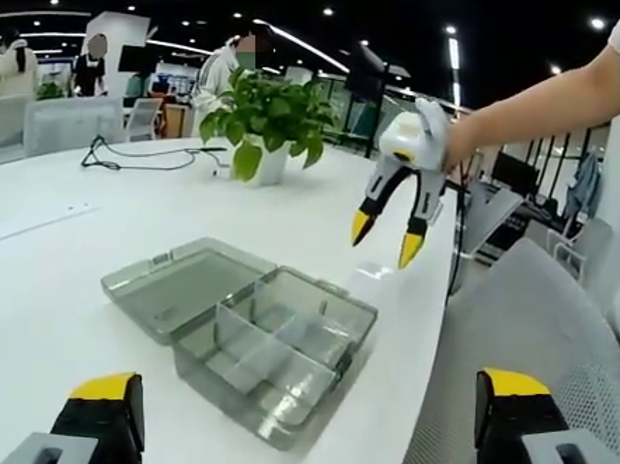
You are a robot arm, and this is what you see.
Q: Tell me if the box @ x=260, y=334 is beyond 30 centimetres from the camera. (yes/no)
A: no
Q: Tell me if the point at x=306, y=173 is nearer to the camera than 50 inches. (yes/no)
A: yes
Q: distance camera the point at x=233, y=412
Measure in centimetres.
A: approx. 18.4 centimetres
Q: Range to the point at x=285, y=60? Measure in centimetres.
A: approx. 527.7 centimetres
